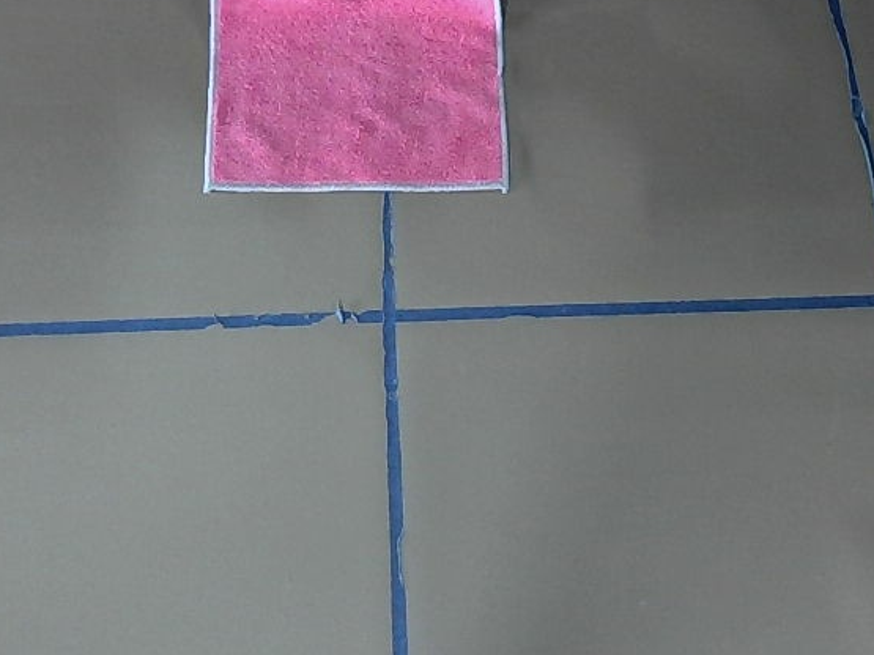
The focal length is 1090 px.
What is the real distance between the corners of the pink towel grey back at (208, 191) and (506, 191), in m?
0.240
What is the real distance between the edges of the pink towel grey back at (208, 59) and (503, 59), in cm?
24.9
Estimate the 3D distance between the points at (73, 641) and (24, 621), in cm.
3.7
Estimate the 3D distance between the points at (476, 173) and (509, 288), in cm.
10.0
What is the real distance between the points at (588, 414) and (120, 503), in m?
0.342
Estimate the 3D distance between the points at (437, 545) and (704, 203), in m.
0.342
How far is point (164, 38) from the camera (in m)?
0.925
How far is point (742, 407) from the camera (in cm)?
81.7
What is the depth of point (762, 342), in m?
0.839
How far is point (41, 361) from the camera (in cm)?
80.9
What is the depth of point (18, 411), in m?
0.791
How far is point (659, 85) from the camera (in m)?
0.926
